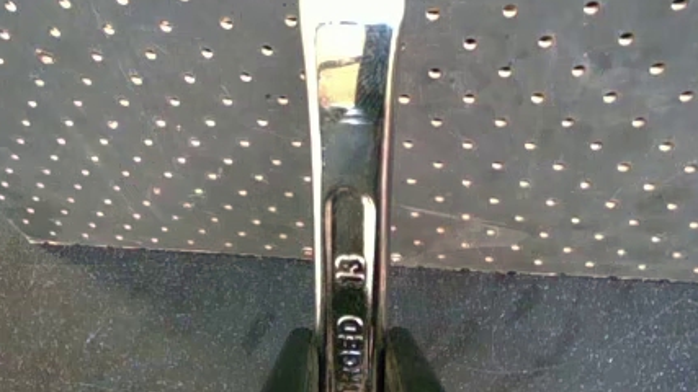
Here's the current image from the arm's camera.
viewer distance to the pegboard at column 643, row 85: 194 millimeters
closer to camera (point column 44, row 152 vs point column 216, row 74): point column 216, row 74
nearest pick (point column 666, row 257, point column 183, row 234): point column 666, row 257
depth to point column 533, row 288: 299 millimeters
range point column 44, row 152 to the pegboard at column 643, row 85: 294 millimeters
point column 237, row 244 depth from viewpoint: 334 millimeters
